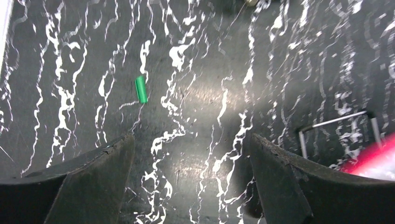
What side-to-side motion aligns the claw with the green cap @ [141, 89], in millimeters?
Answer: 81 left
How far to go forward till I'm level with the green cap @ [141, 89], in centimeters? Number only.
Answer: 15.1
